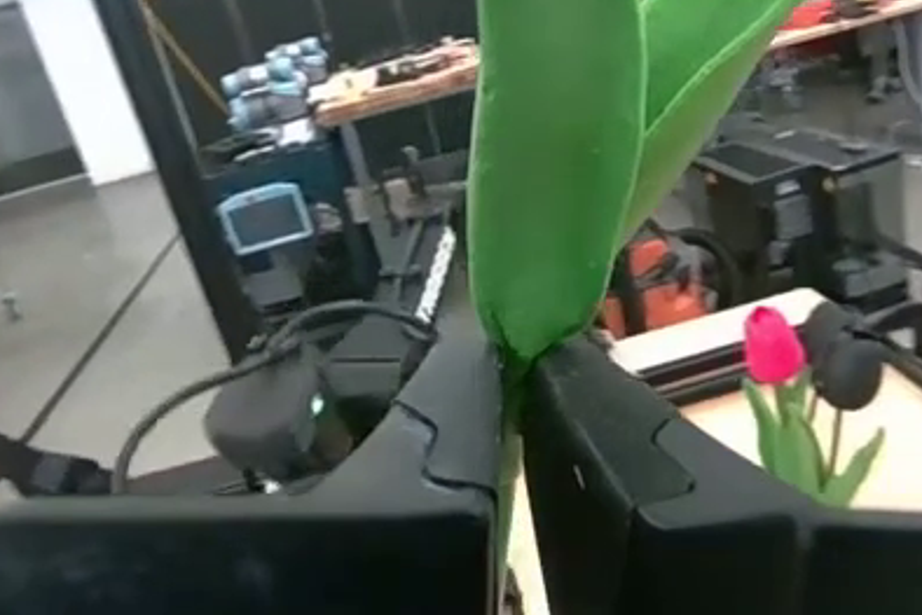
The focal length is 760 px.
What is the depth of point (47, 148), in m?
5.25
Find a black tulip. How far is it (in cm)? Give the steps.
Position in the image: (850, 365)
Edges: (848, 337), (848, 410)
Size in the image = 410 − 337 = 73 px
Physical size ≈ 4.0 cm
Depth = focal length × physical size / size in the image = 760 × 4.0 / 73 = 41.6 cm
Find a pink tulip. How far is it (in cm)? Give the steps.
Position in the image: (773, 344)
Edges: (774, 309), (774, 382)
Size in the image = 382 − 309 = 73 px
Physical size ≈ 4.3 cm
Depth = focal length × physical size / size in the image = 760 × 4.3 / 73 = 44.8 cm
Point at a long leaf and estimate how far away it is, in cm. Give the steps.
Position in the image: (560, 106)
Edges: (482, 68), (641, 75)
Size in the image = √((641 − 482)² + (75 − 68)²) = 159 px
Physical size ≈ 1.9 cm
Depth = focal length × physical size / size in the image = 760 × 1.9 / 159 = 9.1 cm
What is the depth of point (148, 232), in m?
5.33
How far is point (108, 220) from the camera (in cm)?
557.1
